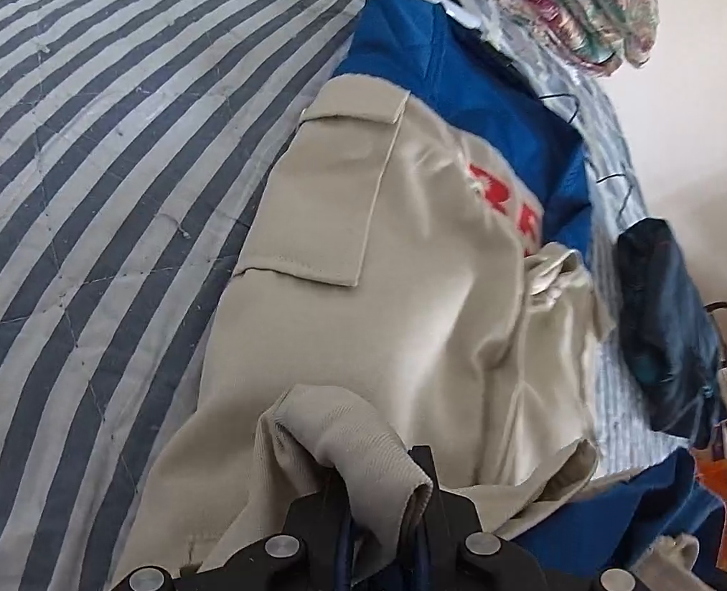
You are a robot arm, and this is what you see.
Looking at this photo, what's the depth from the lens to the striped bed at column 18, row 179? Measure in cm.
15.5
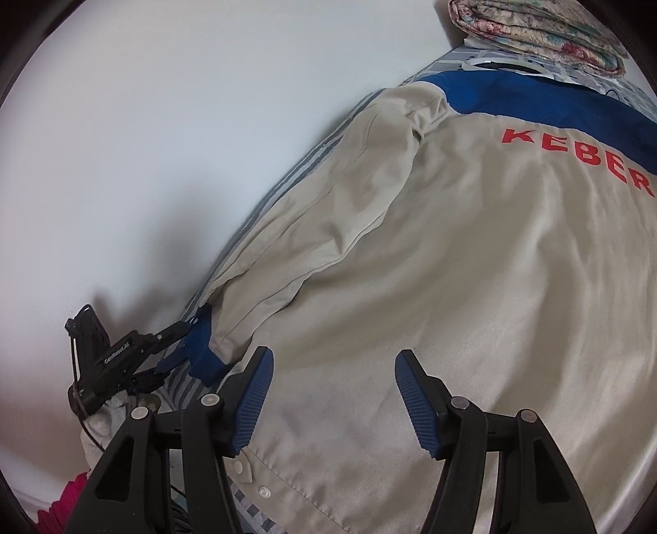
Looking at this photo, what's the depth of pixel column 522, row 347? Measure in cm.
14.0
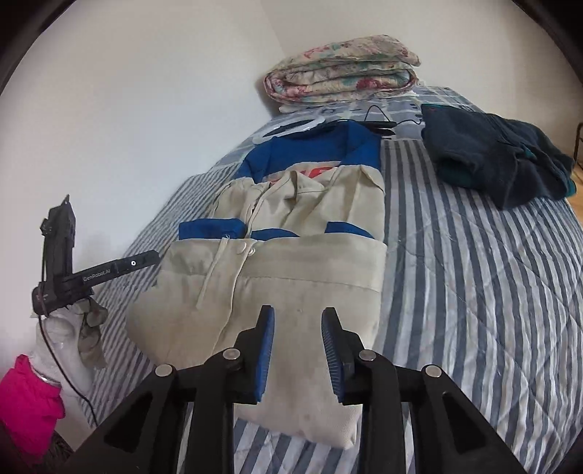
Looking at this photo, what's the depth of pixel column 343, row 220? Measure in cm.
27.7
